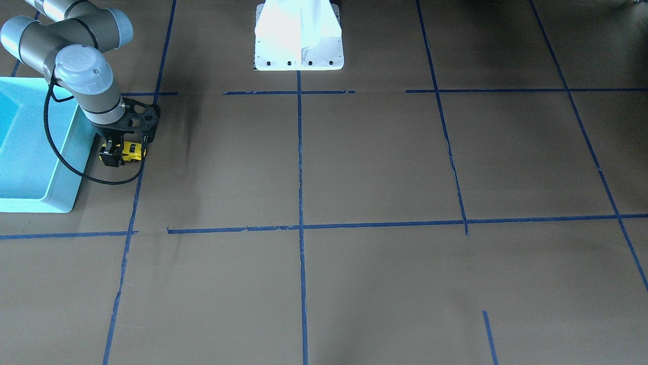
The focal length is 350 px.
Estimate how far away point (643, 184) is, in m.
0.921
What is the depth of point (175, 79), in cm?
99.2
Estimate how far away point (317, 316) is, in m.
0.752
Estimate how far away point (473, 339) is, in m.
0.744
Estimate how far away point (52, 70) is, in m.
0.599
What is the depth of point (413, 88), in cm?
101.9
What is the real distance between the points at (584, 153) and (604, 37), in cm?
48.0
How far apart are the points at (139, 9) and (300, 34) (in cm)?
54.7
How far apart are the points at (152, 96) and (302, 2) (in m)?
0.482
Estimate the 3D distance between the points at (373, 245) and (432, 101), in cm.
46.9
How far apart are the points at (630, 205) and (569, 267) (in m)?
0.262
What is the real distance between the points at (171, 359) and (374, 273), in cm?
45.8
